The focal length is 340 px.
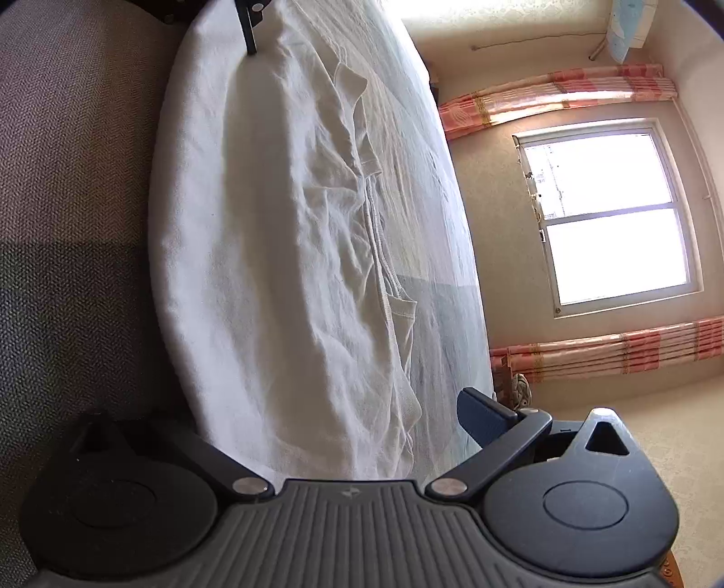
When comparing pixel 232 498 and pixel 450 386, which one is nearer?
pixel 232 498

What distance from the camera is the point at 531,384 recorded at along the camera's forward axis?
2.08m

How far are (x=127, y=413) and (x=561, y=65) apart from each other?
121.72 inches

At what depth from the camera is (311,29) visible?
0.24 meters

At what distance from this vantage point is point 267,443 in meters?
0.13

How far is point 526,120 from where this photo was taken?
2.00 m

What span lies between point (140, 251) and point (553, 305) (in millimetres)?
2449

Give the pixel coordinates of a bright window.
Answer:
[607,213]

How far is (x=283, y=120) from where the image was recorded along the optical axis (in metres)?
0.17

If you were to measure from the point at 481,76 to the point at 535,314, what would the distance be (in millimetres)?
1880

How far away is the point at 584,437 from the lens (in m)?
0.07

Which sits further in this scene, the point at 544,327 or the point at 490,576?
the point at 544,327

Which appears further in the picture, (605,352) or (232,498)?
(605,352)

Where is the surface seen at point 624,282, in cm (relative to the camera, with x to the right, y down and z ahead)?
(199.6, -21.6, 185.6)

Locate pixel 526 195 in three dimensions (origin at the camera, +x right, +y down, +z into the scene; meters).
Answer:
(1.265, -0.839, 2.082)

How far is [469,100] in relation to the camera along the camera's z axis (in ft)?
6.61

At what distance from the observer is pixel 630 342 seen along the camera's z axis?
5.434 ft

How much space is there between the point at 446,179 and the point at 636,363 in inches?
78.20
